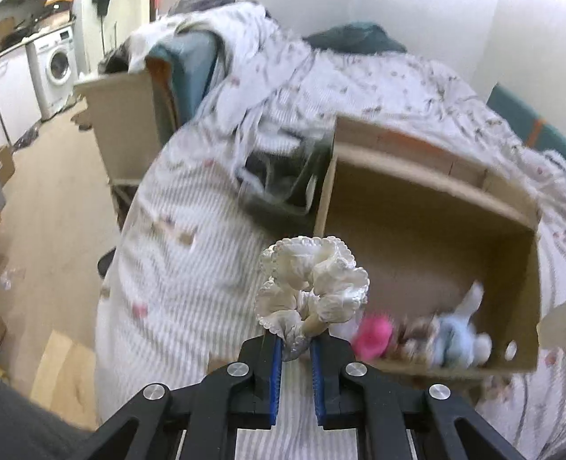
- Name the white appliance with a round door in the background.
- A washing machine
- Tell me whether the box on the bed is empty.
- No, there are items in it.
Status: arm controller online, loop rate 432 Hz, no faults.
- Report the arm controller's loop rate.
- 432 Hz
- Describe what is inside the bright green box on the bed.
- The box is brown, not green; it holds pink, pale blue and brownish items.
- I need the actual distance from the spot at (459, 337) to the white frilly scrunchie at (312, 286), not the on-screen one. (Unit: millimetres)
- Best guess: 224 mm.
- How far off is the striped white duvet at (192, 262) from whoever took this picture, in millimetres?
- Estimated at 330 mm.
